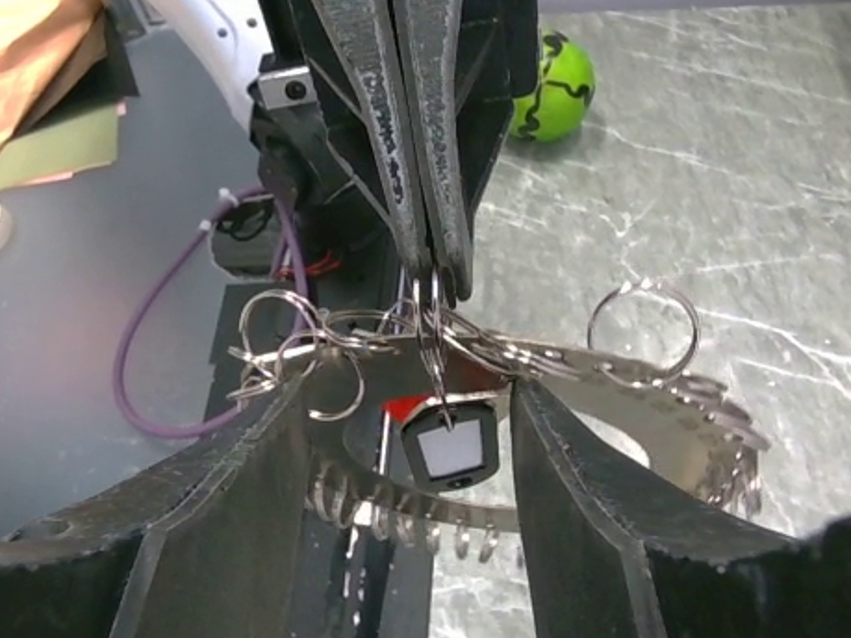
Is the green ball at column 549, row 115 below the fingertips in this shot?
No.
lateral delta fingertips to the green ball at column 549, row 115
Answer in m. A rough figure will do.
Approximately 0.09 m to the right.
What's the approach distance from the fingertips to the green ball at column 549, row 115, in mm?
Roughly 370 mm ahead of the tips.
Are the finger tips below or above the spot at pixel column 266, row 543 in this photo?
The finger tips appear above the spot at pixel column 266, row 543 in the photo.
